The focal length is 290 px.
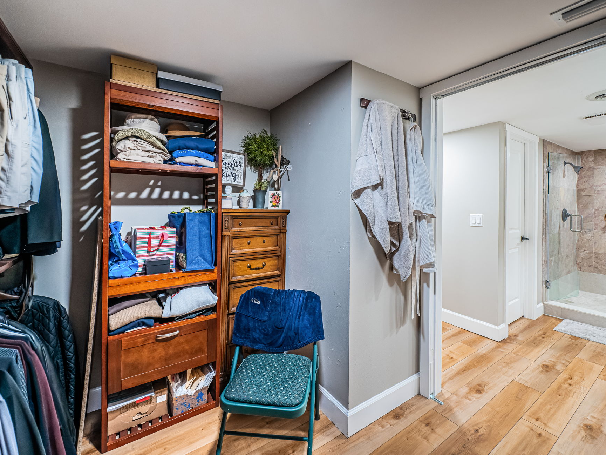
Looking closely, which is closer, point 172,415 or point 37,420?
point 37,420

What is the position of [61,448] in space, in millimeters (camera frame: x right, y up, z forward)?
(-891, -820, 1113)

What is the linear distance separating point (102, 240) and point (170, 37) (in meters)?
1.22

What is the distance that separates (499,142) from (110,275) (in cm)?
355

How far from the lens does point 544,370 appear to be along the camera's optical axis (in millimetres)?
2384

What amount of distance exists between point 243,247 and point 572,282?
109 inches

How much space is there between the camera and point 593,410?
1.89 m

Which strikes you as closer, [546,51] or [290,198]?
[546,51]

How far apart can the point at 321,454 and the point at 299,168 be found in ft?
6.10

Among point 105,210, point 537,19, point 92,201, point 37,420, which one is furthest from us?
point 92,201

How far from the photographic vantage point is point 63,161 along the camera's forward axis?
1.94 meters

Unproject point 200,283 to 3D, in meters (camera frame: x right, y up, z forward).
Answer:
(-0.70, -0.38, 2.03)

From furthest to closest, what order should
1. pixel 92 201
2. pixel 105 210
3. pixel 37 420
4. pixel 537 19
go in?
pixel 92 201 → pixel 105 210 → pixel 537 19 → pixel 37 420

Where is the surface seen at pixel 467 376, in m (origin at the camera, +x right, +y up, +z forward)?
(1.37, -1.23, 2.36)

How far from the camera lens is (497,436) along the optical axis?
1723 millimetres

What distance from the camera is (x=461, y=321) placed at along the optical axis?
3282mm

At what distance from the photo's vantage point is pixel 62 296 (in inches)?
77.5

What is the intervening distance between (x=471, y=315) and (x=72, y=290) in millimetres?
3665

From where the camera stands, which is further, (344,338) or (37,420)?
(344,338)

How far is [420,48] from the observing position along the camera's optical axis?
1.59m

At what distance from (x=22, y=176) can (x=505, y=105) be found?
316 centimetres

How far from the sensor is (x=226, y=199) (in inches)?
89.3

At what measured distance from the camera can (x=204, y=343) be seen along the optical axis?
6.48 ft
